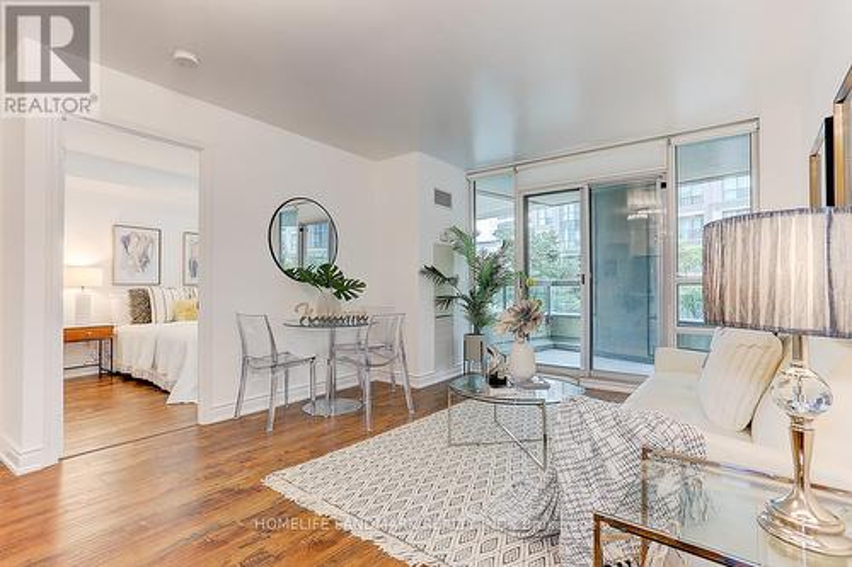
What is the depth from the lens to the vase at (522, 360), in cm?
268.8
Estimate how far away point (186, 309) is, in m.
5.570
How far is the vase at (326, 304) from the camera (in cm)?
375.2
